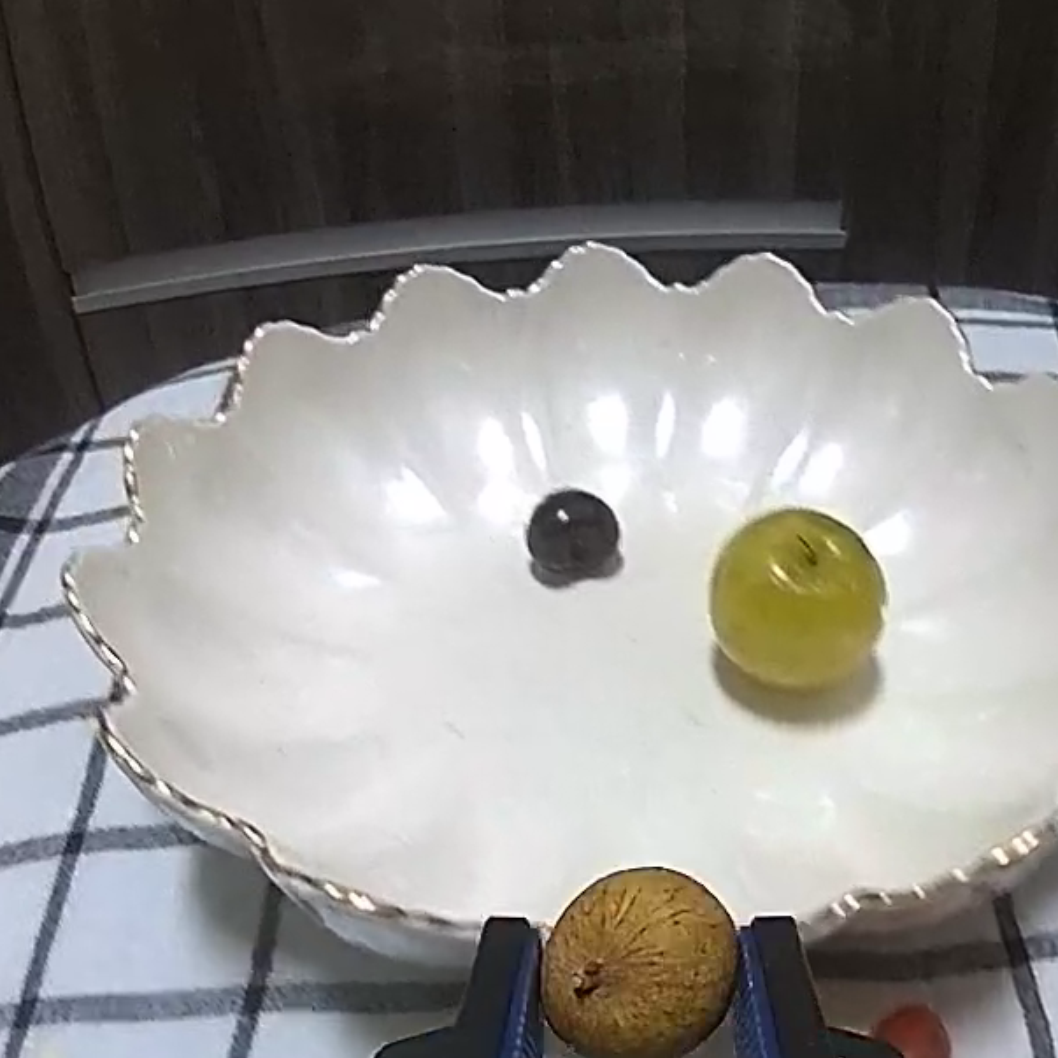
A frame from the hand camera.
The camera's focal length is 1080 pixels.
Operator: If an object sitting exactly at the photo's centre swapped places with the white scalloped bowl at 351,690, which way would that object move, left or right?
A) left
B) right
Robot: A)
Operator: Suppose the white scalloped bowl at 351,690 gets bumped rightward in the photo. Does that move it toward the centre?
A) yes
B) no
Robot: A)
